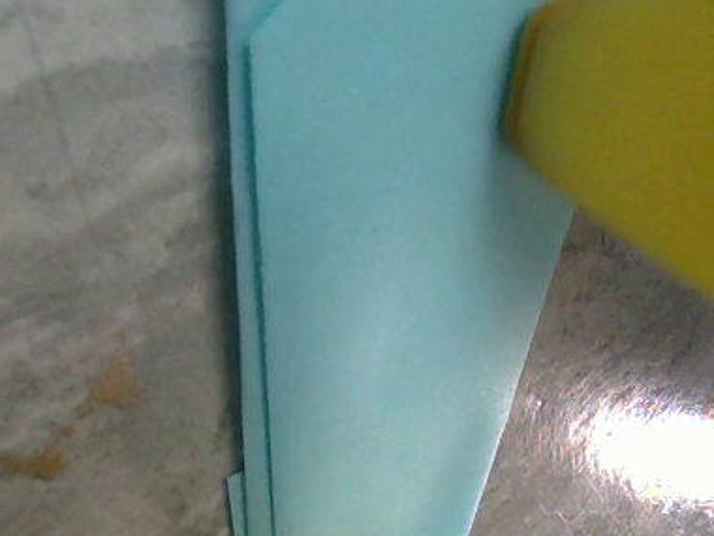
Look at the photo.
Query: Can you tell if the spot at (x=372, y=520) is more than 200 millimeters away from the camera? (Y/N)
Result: N.
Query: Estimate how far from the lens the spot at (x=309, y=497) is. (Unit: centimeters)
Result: 7.2 centimeters.
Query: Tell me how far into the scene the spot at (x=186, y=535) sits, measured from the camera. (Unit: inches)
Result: 2.5 inches.
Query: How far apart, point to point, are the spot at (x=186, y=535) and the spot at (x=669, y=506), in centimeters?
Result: 12.9 centimeters.
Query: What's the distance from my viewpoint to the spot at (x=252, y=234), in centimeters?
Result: 6.2 centimeters.
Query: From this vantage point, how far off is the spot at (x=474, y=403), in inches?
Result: 3.5 inches.
